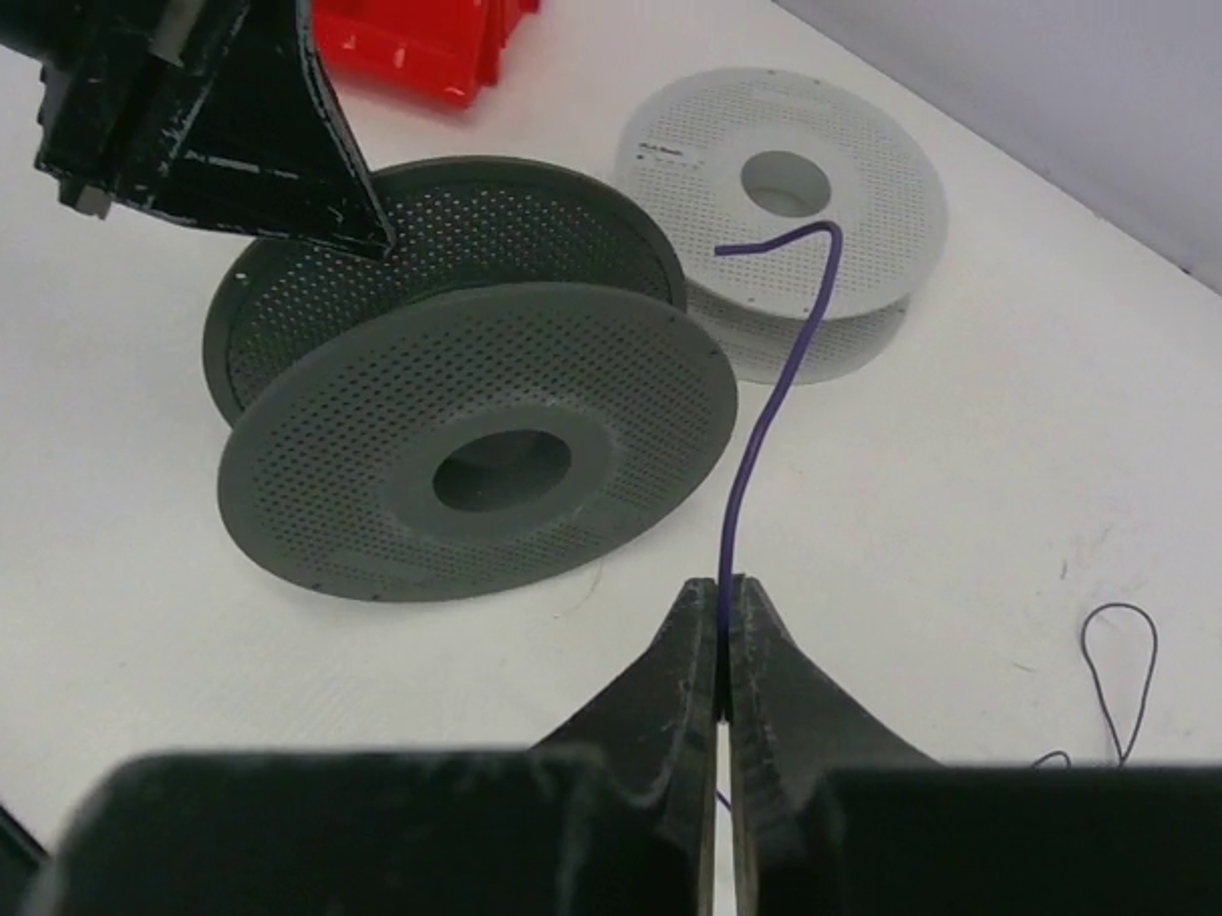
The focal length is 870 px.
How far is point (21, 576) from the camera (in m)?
0.394
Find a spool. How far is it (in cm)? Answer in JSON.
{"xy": [472, 387], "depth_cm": 28.4}
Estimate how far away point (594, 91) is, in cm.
60.9
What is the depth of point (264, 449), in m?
0.274
